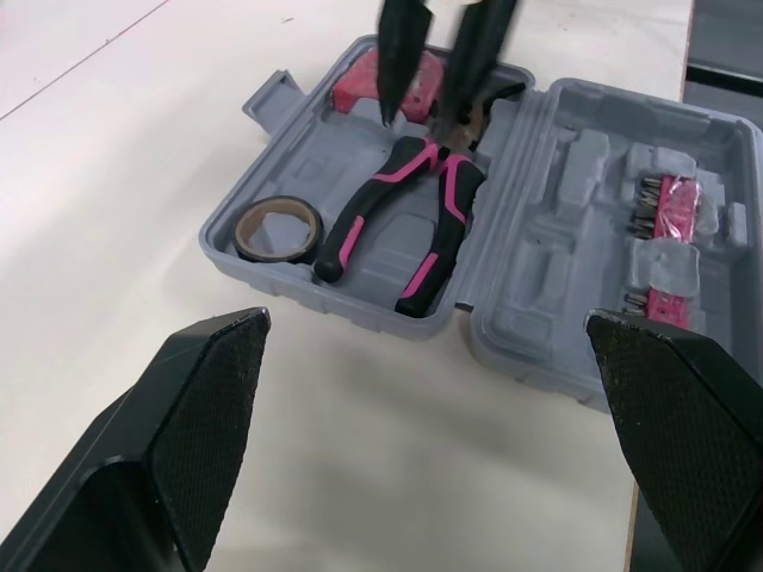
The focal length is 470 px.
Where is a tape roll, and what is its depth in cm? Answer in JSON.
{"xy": [284, 205], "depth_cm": 23.4}
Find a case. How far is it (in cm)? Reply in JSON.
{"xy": [550, 250], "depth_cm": 22.3}
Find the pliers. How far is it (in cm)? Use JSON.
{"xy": [414, 157], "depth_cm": 24.1}
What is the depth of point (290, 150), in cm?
25.4
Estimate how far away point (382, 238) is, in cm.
22.8
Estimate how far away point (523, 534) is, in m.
0.16
